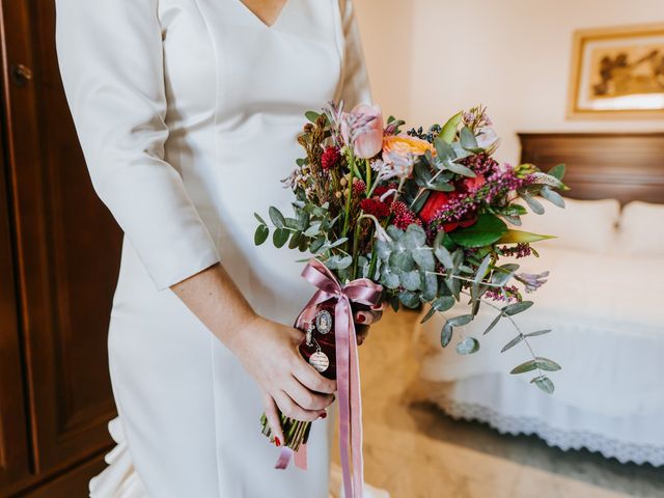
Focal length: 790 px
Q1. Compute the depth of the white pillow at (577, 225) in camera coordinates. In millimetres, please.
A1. Roughly 3861 millimetres.

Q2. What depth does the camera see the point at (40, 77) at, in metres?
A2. Around 1.66 metres.

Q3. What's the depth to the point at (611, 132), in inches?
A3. 162 inches.

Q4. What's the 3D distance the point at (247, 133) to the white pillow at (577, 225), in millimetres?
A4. roughly 2998 millimetres

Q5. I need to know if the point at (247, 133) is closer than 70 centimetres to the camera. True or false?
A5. false

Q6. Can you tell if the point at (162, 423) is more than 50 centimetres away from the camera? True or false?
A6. true

